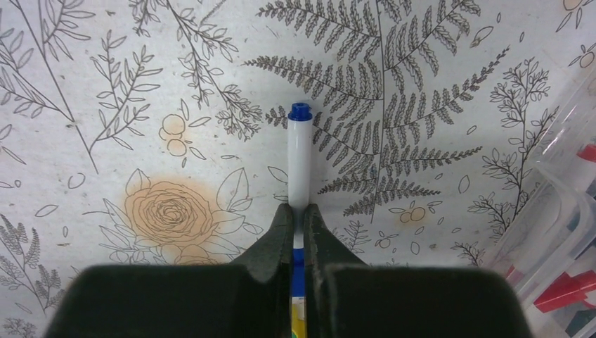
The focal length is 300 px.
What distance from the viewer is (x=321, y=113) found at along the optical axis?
0.127 metres

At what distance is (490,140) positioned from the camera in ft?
0.457

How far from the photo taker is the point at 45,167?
131 millimetres

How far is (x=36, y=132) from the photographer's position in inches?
4.82

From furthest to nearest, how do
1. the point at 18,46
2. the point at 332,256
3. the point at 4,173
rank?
1. the point at 4,173
2. the point at 18,46
3. the point at 332,256

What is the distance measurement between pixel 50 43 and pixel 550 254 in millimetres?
236

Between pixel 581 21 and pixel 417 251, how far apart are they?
0.409ft

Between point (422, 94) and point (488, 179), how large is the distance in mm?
61

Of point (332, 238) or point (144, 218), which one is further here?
point (144, 218)

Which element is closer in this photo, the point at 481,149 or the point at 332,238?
the point at 332,238

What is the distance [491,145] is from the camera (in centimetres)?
14.1

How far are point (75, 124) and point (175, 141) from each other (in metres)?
0.039

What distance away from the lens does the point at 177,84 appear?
117mm

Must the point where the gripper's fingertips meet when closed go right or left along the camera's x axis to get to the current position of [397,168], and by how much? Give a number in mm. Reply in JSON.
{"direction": "right", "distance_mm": 46}

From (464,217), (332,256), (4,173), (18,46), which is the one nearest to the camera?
(332,256)

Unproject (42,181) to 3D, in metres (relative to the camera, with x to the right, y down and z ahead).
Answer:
(-0.115, 0.004, 0.134)

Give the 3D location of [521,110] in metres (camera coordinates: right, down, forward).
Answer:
(0.097, -0.027, 0.133)

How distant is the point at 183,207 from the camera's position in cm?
14.6

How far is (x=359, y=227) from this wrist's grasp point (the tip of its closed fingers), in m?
0.035

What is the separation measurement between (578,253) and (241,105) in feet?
0.571

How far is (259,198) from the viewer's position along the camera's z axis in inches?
5.78

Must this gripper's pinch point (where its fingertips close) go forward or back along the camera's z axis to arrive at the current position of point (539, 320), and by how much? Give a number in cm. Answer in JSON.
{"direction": "forward", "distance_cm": 5.4}

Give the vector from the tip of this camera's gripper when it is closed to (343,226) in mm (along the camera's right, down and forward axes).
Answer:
(23, 10, 10)

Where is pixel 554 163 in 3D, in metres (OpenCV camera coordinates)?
(0.124, -0.004, 0.146)

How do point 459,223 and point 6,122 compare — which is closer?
point 6,122

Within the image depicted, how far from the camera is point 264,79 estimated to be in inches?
4.66

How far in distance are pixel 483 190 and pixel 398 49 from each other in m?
0.088
